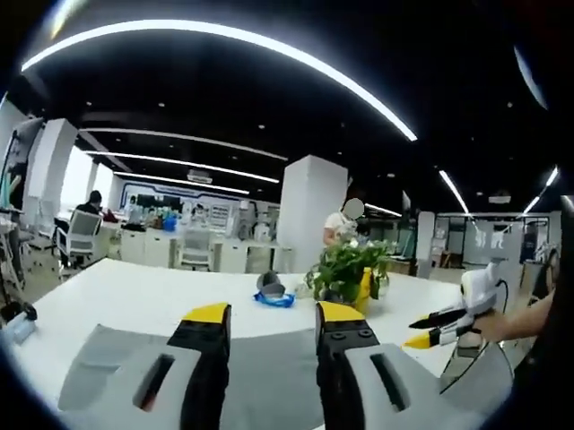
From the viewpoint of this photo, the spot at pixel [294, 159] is 4.27 metres away.
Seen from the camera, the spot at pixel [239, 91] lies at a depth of 2.23 metres.
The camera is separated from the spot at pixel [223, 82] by 2.03 metres.
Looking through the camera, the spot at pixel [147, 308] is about 0.47 metres away.
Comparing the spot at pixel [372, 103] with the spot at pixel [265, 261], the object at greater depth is the spot at pixel [265, 261].
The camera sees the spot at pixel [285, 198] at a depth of 4.38 metres.
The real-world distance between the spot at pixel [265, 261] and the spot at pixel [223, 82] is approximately 3.45 metres.
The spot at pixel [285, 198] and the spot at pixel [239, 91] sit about 2.64 metres from each other.
